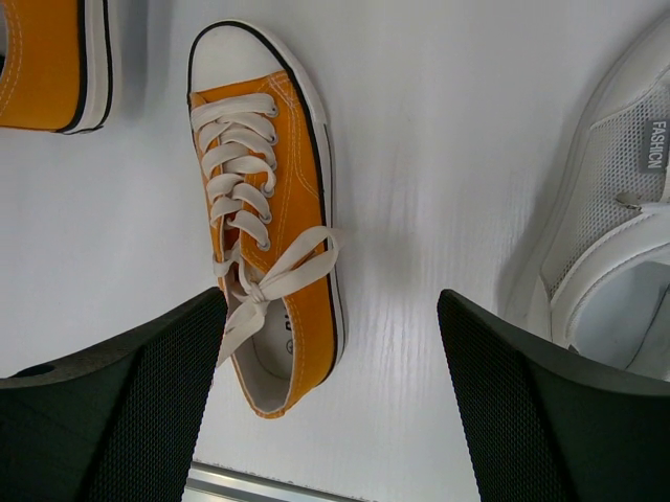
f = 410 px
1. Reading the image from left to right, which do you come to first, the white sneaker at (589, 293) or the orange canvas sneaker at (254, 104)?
The orange canvas sneaker
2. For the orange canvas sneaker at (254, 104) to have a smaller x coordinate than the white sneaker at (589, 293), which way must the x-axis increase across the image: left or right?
Right
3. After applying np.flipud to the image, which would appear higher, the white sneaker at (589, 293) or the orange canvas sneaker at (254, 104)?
The white sneaker
